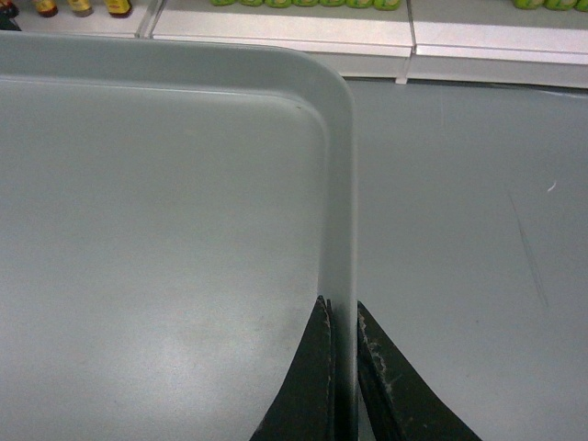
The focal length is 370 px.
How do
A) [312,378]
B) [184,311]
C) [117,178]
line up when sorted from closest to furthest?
[312,378], [184,311], [117,178]

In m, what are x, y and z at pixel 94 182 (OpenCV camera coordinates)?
(-0.072, -0.015, 0.126)

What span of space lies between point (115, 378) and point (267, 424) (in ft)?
0.188

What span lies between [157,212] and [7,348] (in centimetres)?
5.4

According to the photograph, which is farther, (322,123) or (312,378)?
(322,123)

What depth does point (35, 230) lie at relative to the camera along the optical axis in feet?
0.381

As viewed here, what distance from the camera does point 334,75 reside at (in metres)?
0.129

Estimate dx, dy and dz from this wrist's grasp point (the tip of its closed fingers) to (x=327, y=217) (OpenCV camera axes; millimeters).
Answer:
(-1, -26, 19)

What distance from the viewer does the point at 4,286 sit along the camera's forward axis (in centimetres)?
10.7

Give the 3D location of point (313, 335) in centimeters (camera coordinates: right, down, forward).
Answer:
(0.3, 2.5, 8.4)

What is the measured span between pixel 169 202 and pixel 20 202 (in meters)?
0.049

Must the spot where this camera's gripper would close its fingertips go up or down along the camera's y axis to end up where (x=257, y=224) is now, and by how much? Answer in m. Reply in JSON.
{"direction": "up", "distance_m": 0.023}

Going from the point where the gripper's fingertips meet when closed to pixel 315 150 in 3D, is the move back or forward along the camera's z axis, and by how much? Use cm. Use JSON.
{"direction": "forward", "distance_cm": 3.5}

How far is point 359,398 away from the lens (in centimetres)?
7.6

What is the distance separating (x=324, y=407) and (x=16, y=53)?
0.549ft

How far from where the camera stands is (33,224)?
117mm

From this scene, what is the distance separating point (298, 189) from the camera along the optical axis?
0.128 metres

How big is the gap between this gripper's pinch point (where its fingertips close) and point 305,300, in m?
0.009

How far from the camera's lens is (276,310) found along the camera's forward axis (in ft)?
0.345

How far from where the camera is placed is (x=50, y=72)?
146 mm

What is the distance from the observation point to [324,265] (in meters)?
0.109

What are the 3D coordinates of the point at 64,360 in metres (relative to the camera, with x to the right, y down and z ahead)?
(-0.064, 0.036, 0.098)

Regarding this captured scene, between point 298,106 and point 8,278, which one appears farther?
point 298,106

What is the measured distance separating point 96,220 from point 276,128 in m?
0.070

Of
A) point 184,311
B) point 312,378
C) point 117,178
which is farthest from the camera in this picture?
point 117,178

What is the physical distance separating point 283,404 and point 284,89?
0.116 m

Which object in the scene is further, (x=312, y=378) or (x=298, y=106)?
(x=298, y=106)
